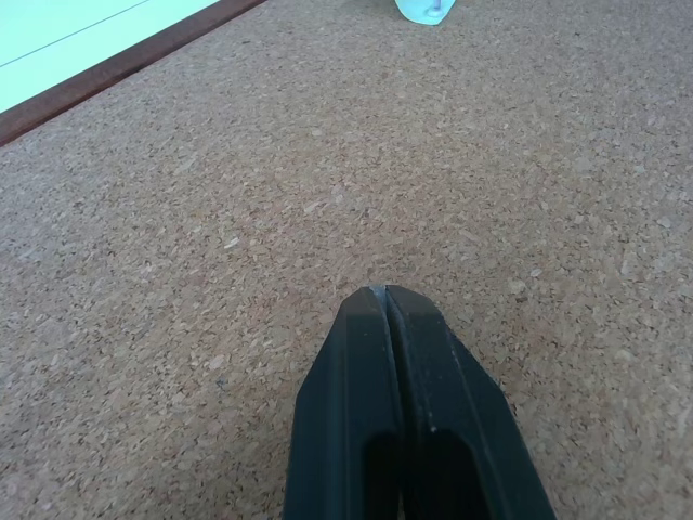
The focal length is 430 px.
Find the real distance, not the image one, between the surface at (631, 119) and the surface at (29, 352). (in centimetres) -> 19.3 cm
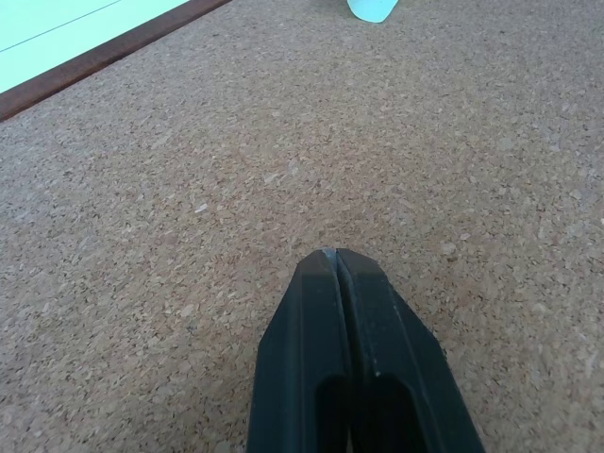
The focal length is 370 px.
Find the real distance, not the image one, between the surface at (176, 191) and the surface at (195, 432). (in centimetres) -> 7.7 cm
